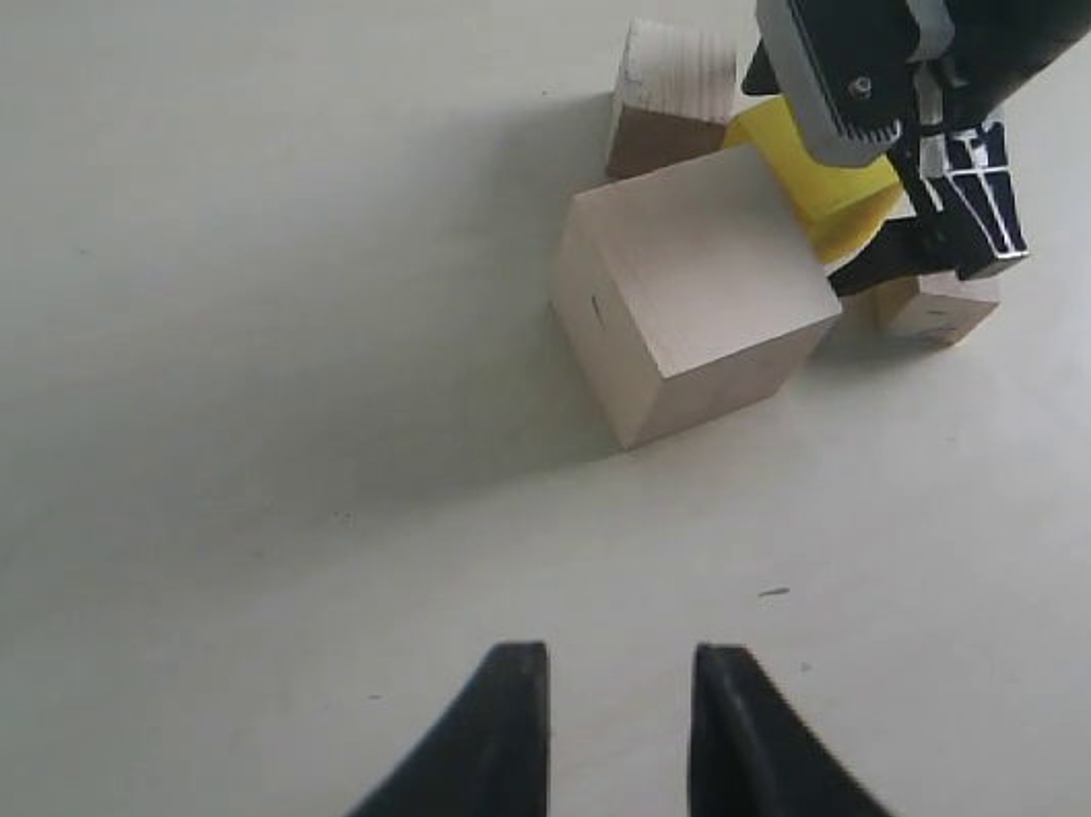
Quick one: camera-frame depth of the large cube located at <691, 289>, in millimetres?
374 millimetres
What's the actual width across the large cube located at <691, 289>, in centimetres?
10.7 centimetres
